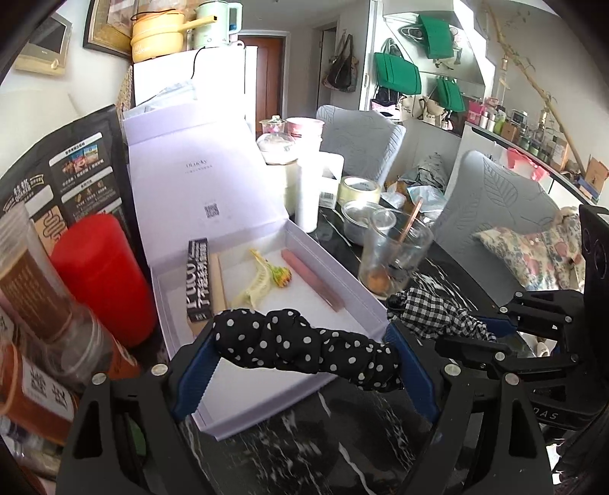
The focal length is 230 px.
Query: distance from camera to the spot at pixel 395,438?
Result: 17.7 cm.
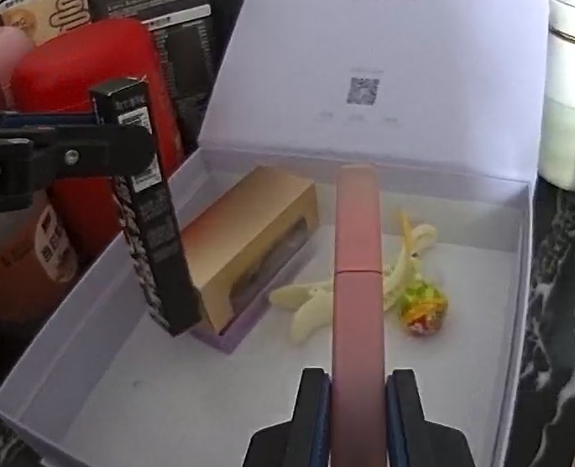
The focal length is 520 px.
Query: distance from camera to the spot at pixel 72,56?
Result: 28.0 cm.
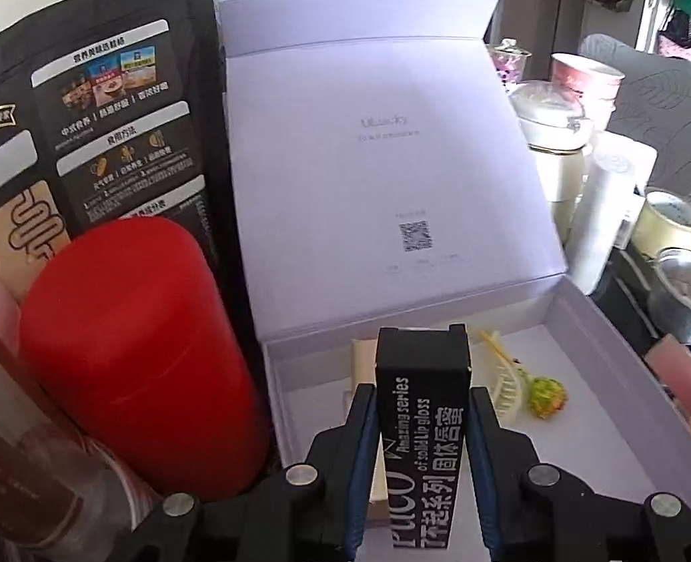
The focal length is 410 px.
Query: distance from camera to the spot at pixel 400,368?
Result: 10.2 cm.
